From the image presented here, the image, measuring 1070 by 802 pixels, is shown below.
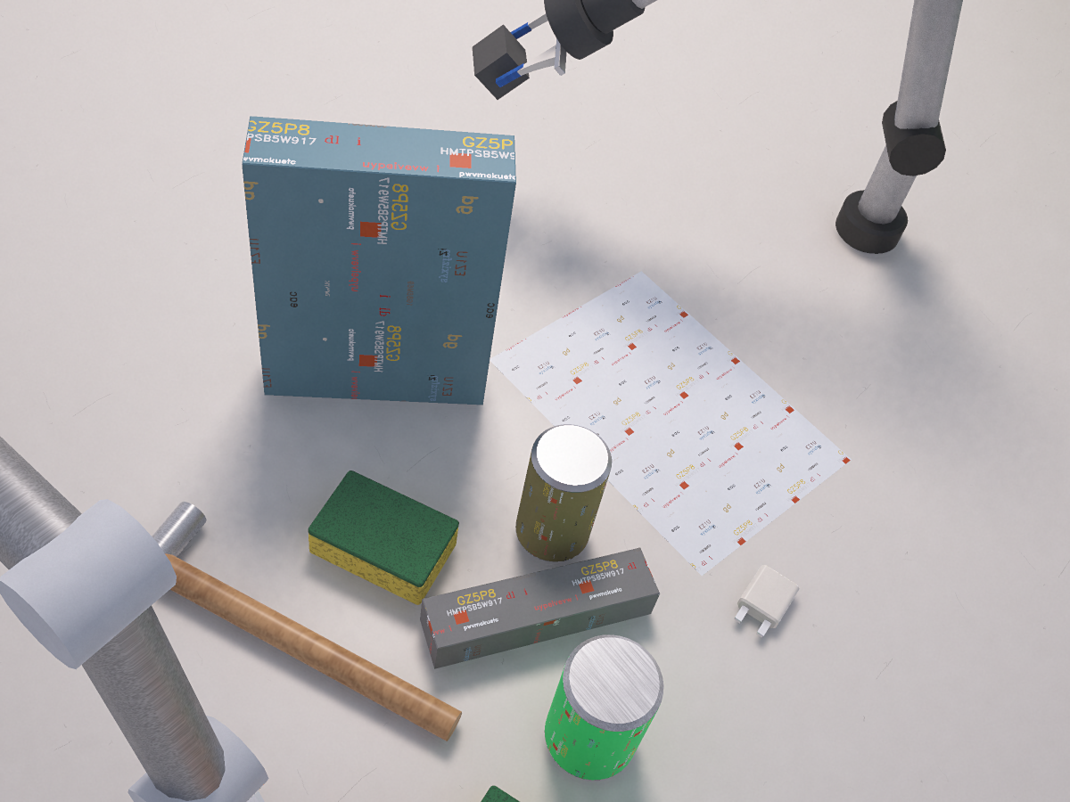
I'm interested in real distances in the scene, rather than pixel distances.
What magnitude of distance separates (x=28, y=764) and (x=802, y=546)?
0.662 metres

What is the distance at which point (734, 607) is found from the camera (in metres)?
1.021

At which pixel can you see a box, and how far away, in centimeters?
(376, 257), 95.1 centimeters

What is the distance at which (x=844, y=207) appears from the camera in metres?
1.303

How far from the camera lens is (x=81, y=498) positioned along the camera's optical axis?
1.005 m

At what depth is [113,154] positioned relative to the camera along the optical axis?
1.256 meters

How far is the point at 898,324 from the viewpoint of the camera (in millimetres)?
1249

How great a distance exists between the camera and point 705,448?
1.119 meters

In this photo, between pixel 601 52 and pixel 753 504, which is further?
pixel 601 52

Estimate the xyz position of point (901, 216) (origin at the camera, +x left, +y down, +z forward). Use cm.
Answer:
(-40.5, -20.5, 130.1)

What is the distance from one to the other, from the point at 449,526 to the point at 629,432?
221 millimetres

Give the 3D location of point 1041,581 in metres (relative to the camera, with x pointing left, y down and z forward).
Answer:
(-0.463, 0.165, 1.077)

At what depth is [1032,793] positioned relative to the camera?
3.125 ft

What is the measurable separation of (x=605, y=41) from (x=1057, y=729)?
73.3 centimetres

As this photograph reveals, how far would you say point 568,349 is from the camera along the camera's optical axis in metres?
1.172

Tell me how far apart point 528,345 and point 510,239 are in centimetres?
14.6

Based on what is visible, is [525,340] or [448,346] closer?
[448,346]

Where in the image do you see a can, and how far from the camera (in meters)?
(562, 492), 0.932 meters

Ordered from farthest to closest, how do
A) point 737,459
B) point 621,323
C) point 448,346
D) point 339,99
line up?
point 339,99, point 621,323, point 737,459, point 448,346
